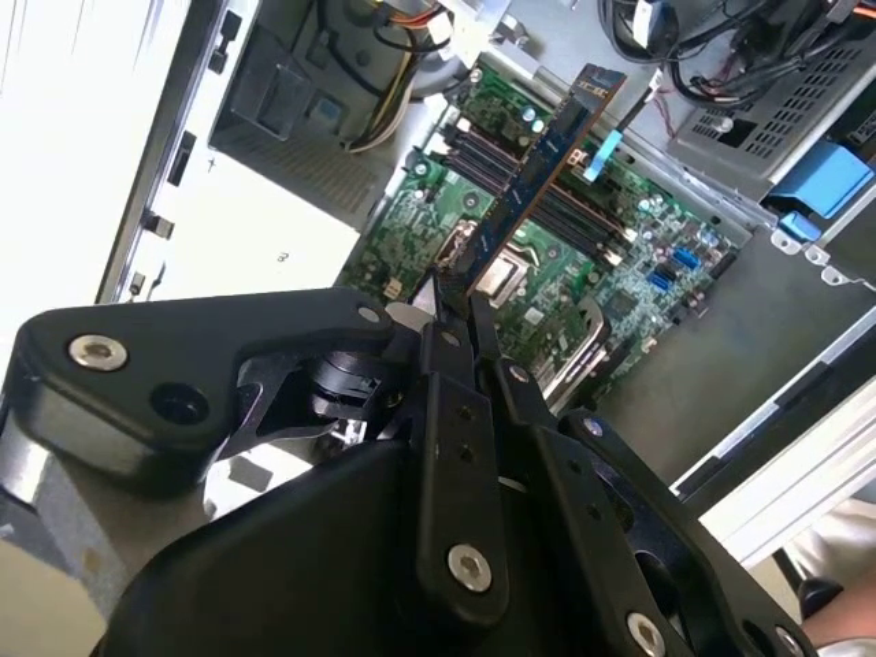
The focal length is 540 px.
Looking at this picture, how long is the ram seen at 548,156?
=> Around 7.1 cm long.
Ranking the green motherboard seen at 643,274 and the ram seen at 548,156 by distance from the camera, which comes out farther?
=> The more distant is the green motherboard.
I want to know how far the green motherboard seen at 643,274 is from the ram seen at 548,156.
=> About 29.6 cm, straight-line.
